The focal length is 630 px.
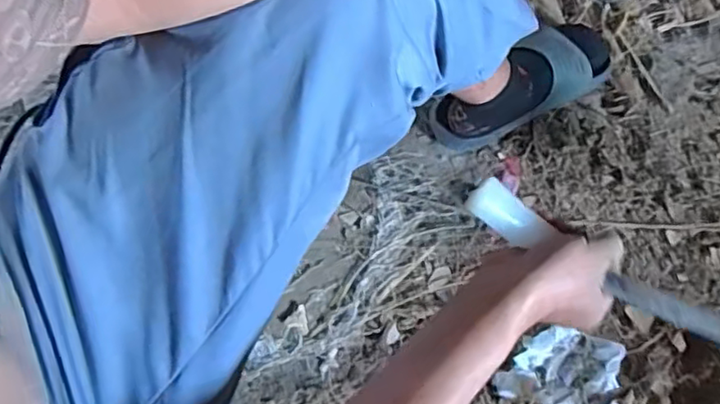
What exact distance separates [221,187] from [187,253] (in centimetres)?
5.1

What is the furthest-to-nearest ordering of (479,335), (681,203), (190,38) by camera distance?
(681,203), (479,335), (190,38)

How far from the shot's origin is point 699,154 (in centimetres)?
84.9

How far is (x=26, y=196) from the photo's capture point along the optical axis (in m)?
0.449

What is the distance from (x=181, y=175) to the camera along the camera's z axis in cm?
41.0

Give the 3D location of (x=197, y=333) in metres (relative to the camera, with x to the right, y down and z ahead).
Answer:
(-0.107, 0.088, 0.436)

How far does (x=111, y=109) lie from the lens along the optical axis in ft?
1.354

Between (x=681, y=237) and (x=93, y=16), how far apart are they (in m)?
0.755

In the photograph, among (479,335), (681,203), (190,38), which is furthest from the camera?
(681,203)

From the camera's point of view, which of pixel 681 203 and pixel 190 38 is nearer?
pixel 190 38

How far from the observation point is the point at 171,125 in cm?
40.1

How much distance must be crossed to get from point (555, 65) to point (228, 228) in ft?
1.928

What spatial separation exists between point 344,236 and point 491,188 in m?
0.380

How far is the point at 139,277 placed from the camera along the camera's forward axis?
433 mm

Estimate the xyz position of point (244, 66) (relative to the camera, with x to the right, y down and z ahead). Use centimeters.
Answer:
(-6.6, -8.0, 37.4)

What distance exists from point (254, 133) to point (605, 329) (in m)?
0.573

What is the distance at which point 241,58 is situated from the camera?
0.372 m

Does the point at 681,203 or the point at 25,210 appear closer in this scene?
the point at 25,210

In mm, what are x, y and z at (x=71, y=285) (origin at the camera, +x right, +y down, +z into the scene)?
(-190, 55, 445)

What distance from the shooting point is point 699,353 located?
74.9 cm

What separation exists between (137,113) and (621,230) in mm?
657

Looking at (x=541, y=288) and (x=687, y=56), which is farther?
(x=687, y=56)

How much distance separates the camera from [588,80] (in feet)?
2.836
